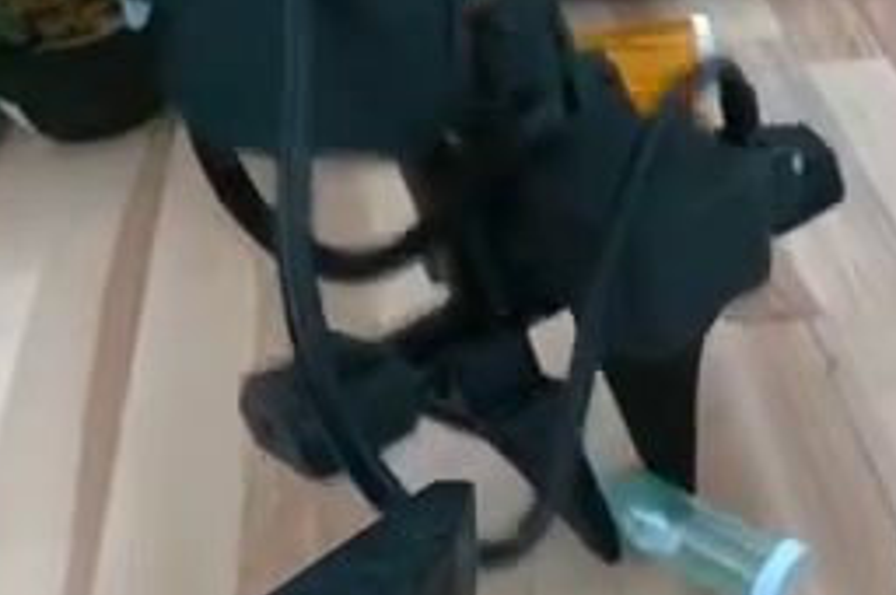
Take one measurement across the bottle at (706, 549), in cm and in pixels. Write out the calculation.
Actual size ≈ 6.1 cm
Endpoints: (611, 502), (793, 593)
Apparent size = sqrt((793 - 611)^2 + (593 - 502)^2) = 203 px
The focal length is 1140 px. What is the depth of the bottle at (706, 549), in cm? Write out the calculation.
Distance from the camera = focal length * actual size / apparent size = 1140 * 6.1 / 203 = 34.3 cm
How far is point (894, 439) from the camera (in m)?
0.394
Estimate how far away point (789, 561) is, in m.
0.329
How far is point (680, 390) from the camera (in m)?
0.342
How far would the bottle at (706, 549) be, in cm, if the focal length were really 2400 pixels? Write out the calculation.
Distance from the camera = focal length * actual size / apparent size = 2400 * 6.1 / 203 = 72.1 cm
